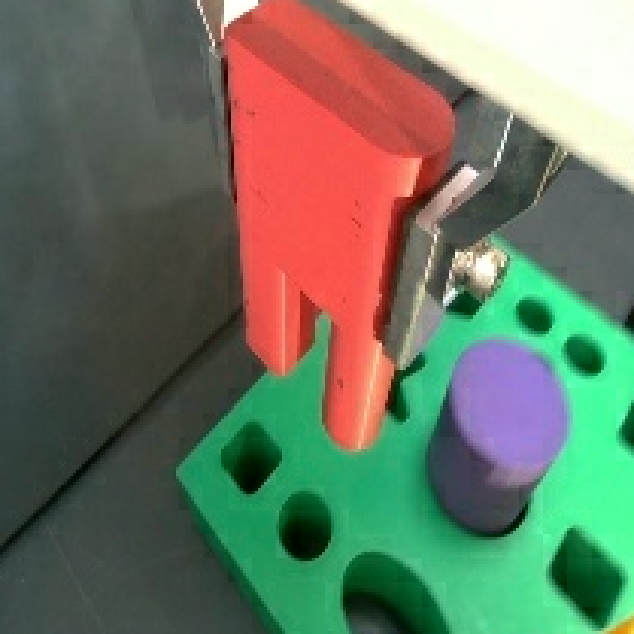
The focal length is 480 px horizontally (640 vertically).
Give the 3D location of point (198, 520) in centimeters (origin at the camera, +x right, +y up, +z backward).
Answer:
(-6.5, -8.4, -25.6)

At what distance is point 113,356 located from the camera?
29.8 cm

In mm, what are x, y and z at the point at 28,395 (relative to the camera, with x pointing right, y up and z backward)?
(-171, -35, -270)

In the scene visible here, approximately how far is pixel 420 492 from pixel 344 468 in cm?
3.9

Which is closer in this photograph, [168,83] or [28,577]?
[28,577]

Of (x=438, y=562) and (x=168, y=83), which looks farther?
(x=168, y=83)

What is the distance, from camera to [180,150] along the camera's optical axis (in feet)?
1.066

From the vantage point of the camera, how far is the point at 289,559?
8.64 inches

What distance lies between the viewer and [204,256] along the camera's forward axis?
13.15 inches

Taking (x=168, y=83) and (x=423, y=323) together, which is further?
(x=168, y=83)

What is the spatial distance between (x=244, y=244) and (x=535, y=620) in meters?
0.176

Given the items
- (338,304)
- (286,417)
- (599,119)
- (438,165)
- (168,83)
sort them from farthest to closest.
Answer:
1. (168,83)
2. (286,417)
3. (338,304)
4. (438,165)
5. (599,119)

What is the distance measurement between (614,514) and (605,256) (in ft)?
0.686

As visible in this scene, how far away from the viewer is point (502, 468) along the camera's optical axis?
192 mm

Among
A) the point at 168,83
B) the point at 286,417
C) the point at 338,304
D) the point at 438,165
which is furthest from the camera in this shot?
the point at 168,83

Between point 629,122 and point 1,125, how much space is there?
12.03 inches

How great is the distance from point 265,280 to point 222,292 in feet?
0.587

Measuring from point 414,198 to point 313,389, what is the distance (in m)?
0.163

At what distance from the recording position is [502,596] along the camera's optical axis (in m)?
0.214

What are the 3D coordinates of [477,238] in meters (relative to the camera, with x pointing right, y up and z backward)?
(0.034, 0.012, -0.102)

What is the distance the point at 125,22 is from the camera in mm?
305

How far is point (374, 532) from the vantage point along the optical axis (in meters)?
0.227

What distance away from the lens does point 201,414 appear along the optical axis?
0.313 m
